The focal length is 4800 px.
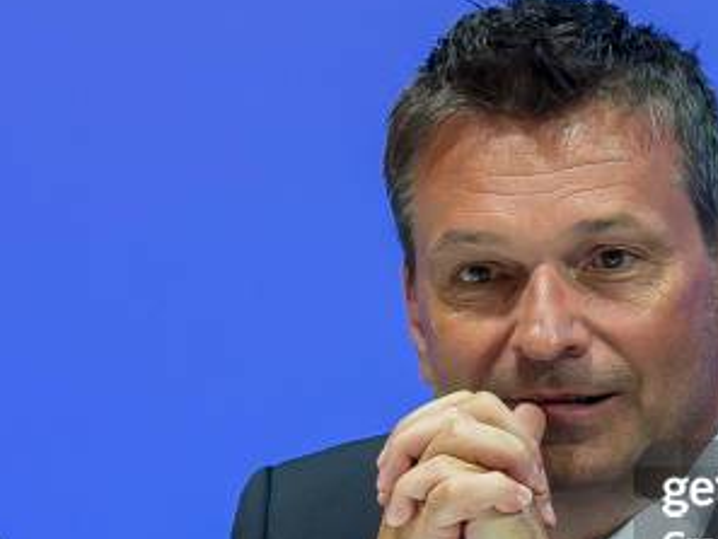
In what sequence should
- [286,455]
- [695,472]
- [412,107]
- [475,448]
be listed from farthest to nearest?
1. [286,455]
2. [412,107]
3. [475,448]
4. [695,472]

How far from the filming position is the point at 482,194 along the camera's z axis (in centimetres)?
516

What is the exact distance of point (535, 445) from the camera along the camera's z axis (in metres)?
4.69

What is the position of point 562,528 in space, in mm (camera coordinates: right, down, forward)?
(217, 277, 5133)

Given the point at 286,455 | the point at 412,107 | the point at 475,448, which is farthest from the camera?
the point at 286,455

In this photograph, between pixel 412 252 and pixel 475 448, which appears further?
pixel 412 252

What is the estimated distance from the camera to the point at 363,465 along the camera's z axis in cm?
577

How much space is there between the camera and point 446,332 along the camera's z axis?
5.17 m

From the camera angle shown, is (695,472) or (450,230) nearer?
(695,472)

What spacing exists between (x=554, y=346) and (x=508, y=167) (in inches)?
10.4

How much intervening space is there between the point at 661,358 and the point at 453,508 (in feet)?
2.19

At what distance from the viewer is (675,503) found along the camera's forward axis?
3.82 metres

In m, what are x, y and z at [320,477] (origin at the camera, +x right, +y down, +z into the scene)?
(-0.05, 0.25, 5.73)

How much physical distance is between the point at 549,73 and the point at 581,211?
0.21 m

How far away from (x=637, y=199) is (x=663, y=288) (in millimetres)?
100

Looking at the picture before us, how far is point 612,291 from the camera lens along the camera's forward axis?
5073 mm

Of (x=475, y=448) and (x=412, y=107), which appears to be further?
(x=412, y=107)

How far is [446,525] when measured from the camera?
14.7 ft

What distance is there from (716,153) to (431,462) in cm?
95

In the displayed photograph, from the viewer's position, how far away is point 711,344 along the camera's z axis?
17.3 feet

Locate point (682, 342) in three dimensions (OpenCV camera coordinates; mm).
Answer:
(347, 78, 5140)

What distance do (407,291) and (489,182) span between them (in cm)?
40

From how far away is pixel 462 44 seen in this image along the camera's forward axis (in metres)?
5.36
